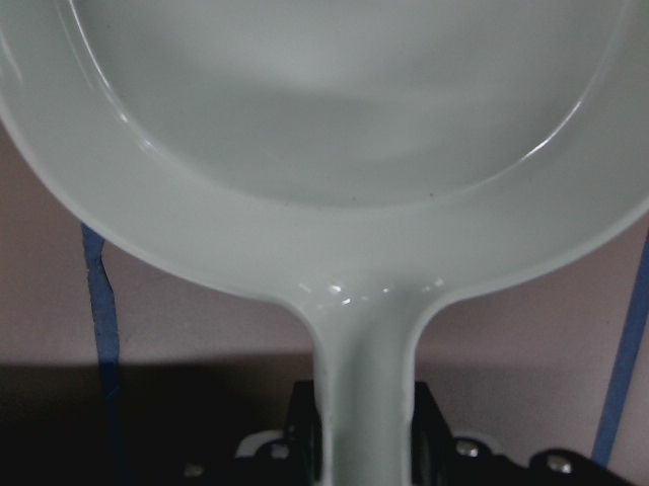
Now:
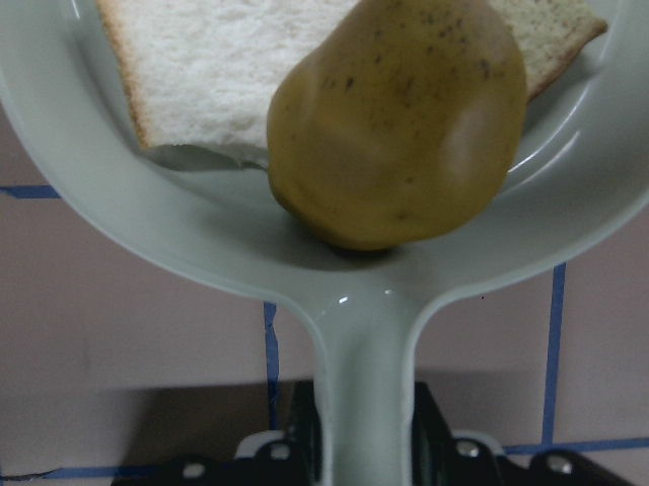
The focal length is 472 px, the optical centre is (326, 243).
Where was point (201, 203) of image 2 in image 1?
out of view
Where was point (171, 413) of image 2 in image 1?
out of view
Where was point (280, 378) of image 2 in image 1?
[123, 357]
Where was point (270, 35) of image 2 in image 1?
out of view
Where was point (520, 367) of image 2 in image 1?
[567, 362]
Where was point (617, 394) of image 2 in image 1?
out of view
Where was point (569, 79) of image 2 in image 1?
out of view
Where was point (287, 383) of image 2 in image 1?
[136, 367]
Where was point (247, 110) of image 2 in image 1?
out of view
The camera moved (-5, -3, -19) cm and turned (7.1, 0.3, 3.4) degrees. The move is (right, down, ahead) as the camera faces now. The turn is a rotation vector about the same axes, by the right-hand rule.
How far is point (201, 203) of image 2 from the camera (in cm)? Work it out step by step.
Match in image 1: out of view, so can't triangulate
Depth by eye ≈ 17.3 cm
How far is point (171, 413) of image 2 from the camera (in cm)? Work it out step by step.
Match in image 1: out of view, so can't triangulate
Depth by eye ≈ 39.4 cm
